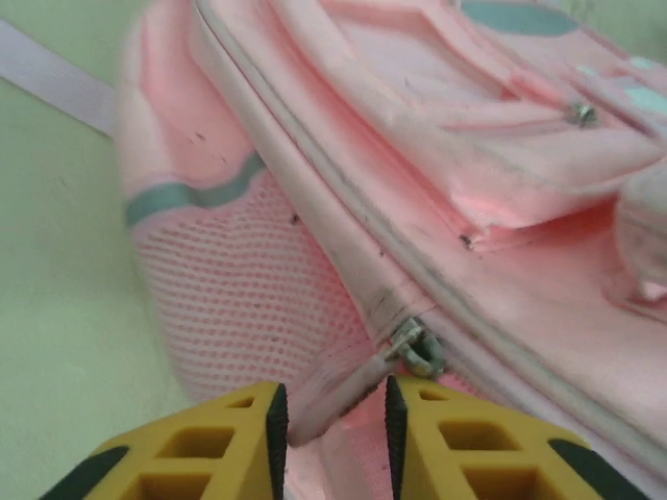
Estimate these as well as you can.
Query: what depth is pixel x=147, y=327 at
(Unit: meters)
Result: Roughly 0.199 metres
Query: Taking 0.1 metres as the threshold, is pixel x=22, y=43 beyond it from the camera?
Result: Yes
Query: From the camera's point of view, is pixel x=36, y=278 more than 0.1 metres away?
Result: Yes
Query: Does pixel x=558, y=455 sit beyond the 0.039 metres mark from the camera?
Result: Yes
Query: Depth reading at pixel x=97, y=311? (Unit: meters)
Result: Roughly 0.194 metres
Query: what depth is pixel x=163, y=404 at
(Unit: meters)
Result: Roughly 0.193 metres
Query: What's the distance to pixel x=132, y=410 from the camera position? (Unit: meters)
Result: Roughly 0.188 metres
